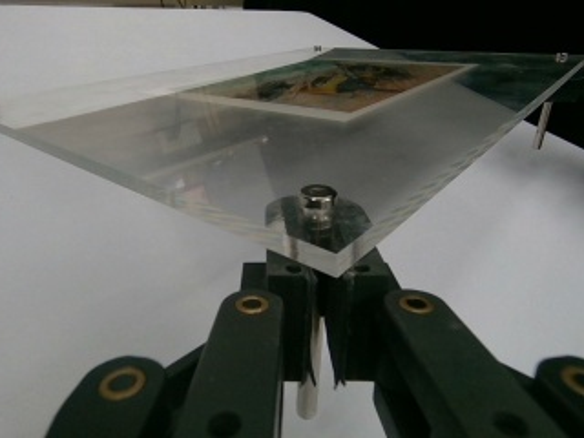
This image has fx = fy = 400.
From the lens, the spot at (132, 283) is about 15.1cm away.
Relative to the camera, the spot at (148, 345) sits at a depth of 13.4cm.
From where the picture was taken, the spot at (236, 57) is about 36.4cm away.
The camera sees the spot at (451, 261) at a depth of 20.9cm.
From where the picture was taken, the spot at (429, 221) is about 23.3cm away.
